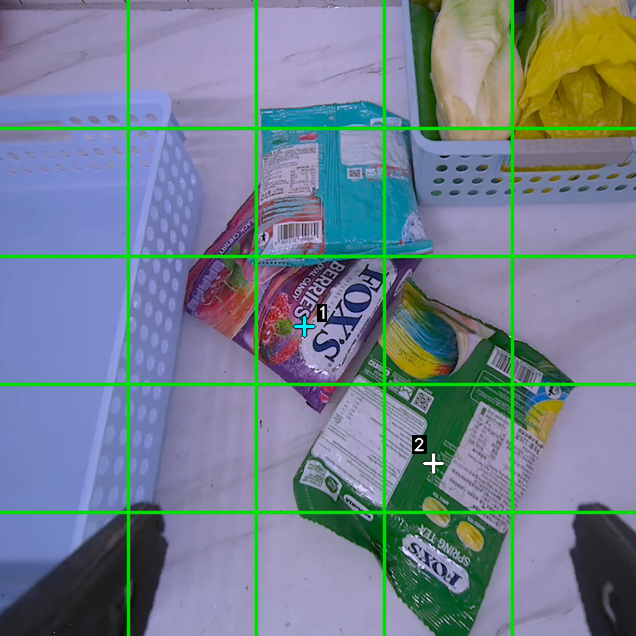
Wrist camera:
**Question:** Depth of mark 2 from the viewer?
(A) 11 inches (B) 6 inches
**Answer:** A

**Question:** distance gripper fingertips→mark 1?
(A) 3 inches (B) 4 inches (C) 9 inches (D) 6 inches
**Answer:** C

